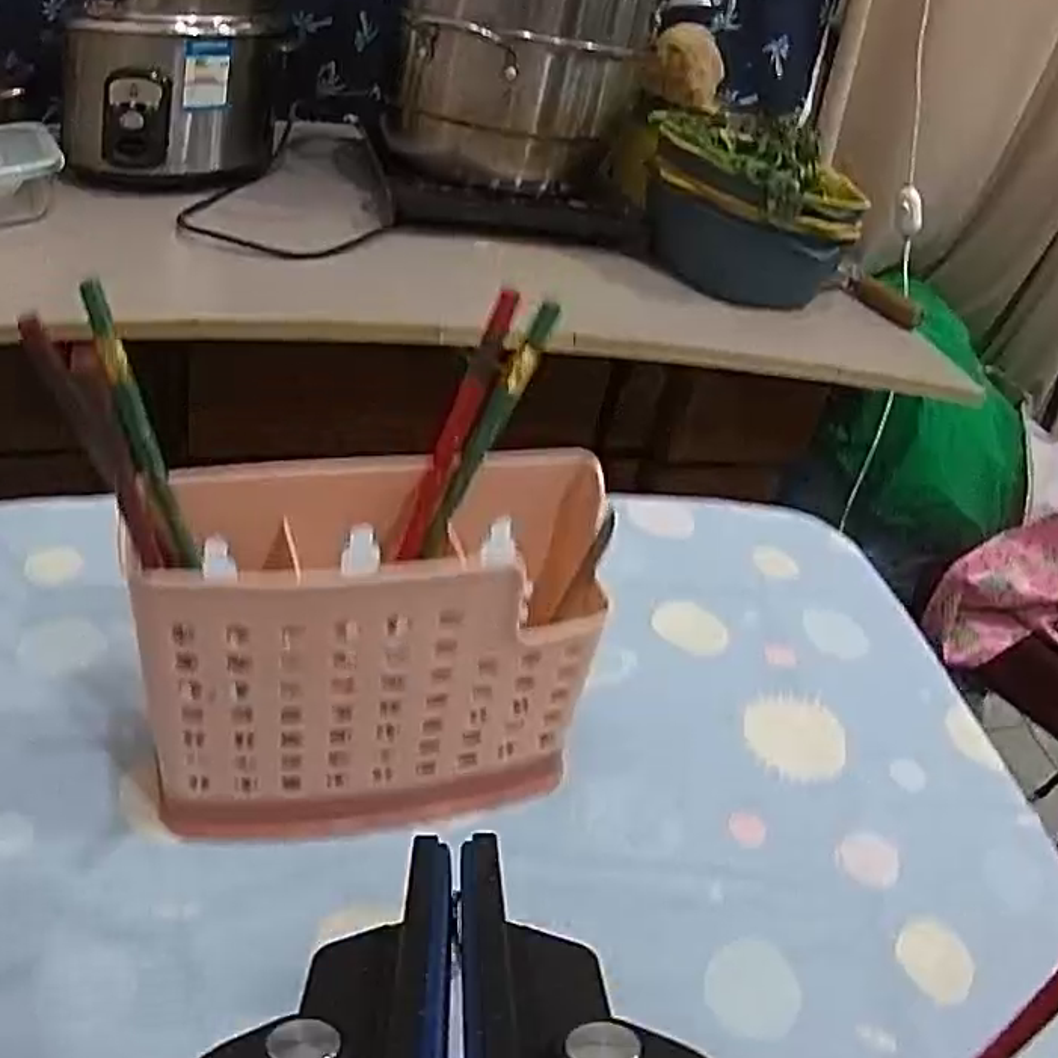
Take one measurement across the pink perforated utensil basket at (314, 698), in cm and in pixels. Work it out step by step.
True span ≈ 17.6 cm
Edge pixels: (140, 658), (601, 630)
Span in pixels = √((601 − 140)² + (658 − 630)²) = 462 px
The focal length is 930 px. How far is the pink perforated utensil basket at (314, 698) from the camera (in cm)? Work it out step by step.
Distance = focal length × true span ÷ span in pixels = 930 × 17.6 ÷ 462 = 35.4 cm
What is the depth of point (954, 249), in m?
1.265
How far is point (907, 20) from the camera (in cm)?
95.2
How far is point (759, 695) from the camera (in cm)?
49.9
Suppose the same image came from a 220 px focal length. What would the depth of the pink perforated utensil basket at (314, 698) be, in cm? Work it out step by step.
Distance = focal length × true span ÷ span in pixels = 220 × 17.6 ÷ 462 = 8.4 cm
